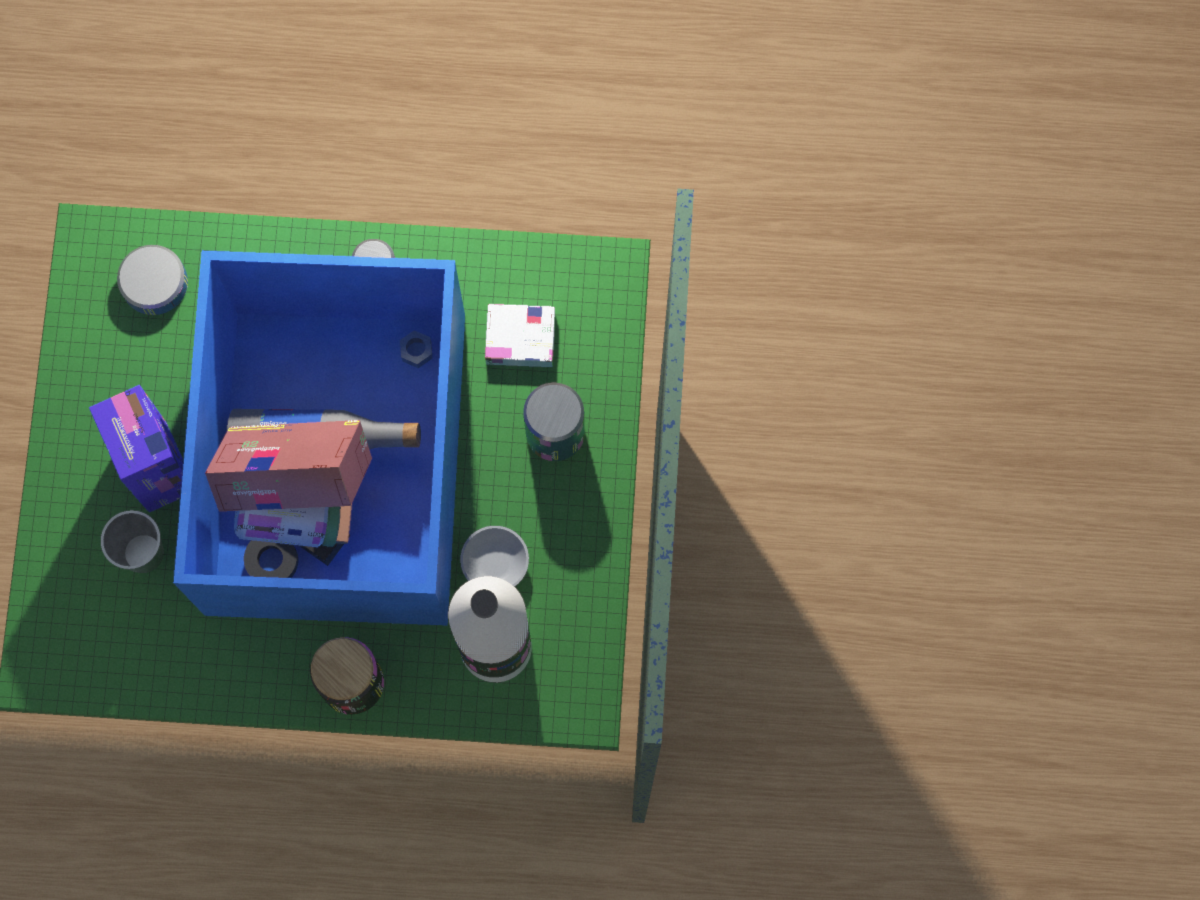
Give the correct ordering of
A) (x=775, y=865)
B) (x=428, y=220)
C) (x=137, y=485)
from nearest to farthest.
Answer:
(x=137, y=485) < (x=775, y=865) < (x=428, y=220)

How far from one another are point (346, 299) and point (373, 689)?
0.49m

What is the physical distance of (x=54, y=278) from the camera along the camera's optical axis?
3.02 meters

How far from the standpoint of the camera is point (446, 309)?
109.38 inches

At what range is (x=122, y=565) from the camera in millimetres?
2843

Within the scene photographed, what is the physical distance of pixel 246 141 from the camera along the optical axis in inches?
159.00

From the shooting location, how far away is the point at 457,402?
2.93 metres

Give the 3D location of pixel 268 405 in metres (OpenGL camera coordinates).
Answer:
(-0.418, 0.056, -2.975)

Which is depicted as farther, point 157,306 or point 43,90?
point 43,90

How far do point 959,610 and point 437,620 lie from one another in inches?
49.05

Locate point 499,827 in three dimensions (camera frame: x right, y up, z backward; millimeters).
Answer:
(-160, -602, -3762)

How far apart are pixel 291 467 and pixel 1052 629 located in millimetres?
1585

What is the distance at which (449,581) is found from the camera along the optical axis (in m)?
2.91

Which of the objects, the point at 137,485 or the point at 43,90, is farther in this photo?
the point at 43,90

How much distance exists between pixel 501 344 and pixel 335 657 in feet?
1.52

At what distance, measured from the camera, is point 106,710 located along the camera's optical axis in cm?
288.6

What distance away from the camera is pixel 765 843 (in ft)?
12.32
